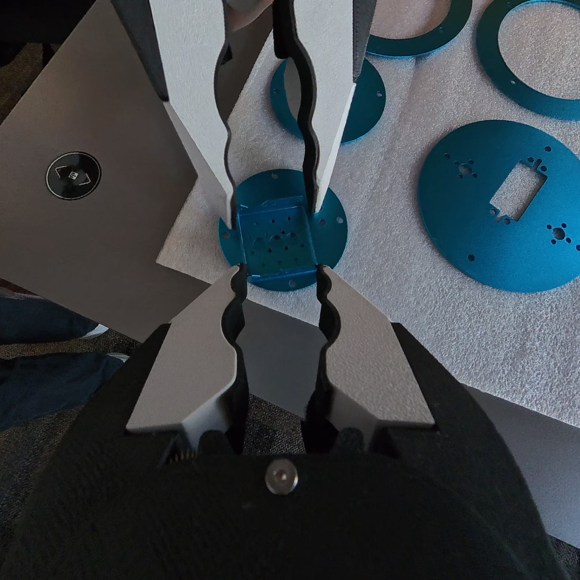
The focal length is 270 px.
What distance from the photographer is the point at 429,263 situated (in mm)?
168

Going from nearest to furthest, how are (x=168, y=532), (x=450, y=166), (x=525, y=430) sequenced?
(x=168, y=532), (x=525, y=430), (x=450, y=166)

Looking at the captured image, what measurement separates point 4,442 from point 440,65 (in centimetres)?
126.1

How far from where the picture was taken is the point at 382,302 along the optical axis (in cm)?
16.3

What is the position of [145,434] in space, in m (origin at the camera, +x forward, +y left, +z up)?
(0.061, 0.033, -0.033)

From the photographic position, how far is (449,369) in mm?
157

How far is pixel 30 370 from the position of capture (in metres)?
0.465

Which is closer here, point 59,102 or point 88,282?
point 88,282

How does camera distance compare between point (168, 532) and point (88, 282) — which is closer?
point (168, 532)

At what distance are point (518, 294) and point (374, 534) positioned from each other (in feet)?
0.592

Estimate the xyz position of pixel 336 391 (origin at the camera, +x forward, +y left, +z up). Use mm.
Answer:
(71, -12, -27)

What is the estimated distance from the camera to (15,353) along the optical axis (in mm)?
831

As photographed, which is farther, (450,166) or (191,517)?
(450,166)

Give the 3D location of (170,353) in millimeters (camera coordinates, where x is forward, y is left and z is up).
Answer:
(81, 36, -19)

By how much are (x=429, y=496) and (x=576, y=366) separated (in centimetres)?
18.1

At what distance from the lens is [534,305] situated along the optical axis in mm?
166

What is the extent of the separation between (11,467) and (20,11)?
1.109 m

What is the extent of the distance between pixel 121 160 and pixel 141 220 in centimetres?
4.6

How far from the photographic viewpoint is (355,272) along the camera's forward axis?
166mm

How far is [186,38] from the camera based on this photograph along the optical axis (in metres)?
0.097

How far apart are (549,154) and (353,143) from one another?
133 millimetres

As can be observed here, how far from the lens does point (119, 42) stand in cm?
19.3

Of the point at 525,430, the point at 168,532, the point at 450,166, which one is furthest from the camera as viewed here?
the point at 450,166
